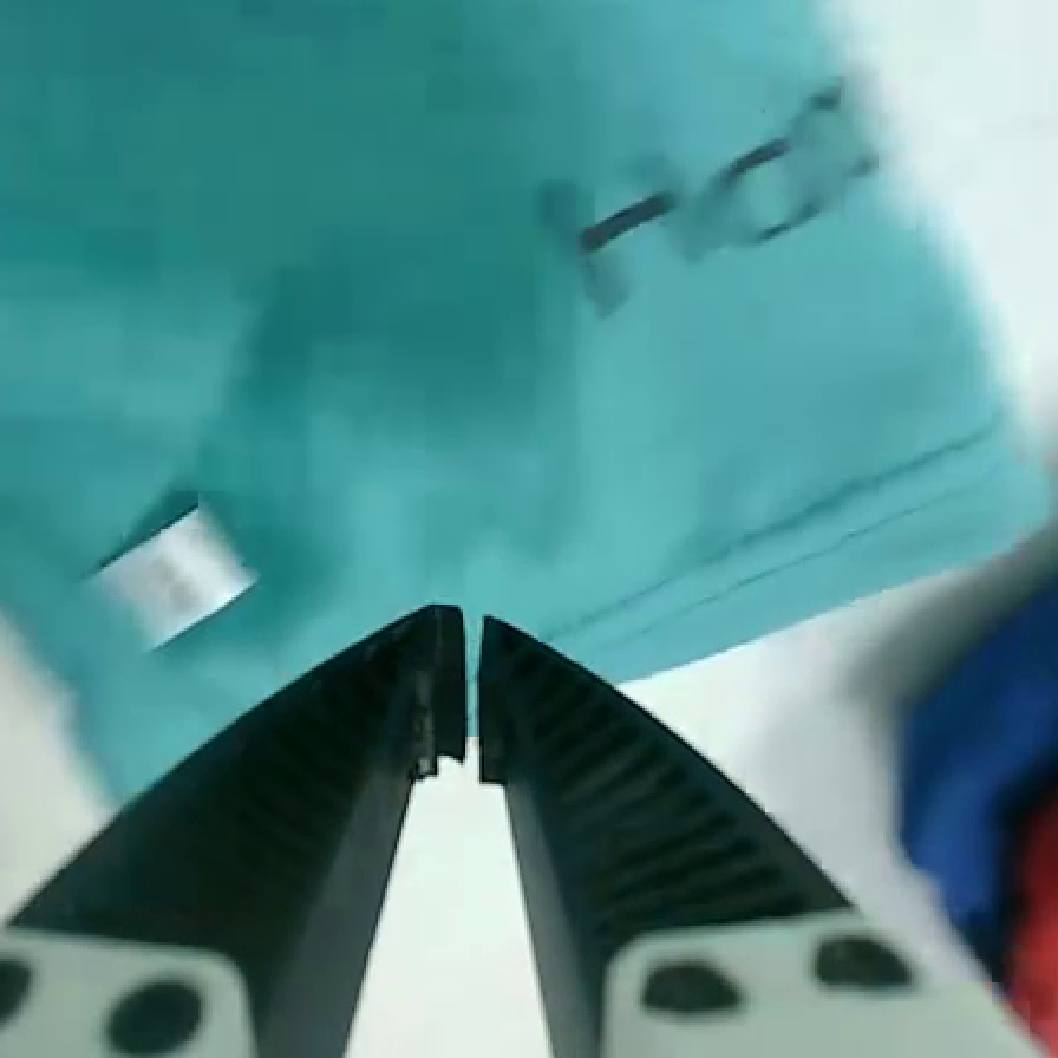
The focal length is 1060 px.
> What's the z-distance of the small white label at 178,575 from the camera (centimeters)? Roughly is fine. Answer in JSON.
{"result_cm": 18}
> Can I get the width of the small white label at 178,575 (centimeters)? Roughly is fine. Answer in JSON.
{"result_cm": 2}
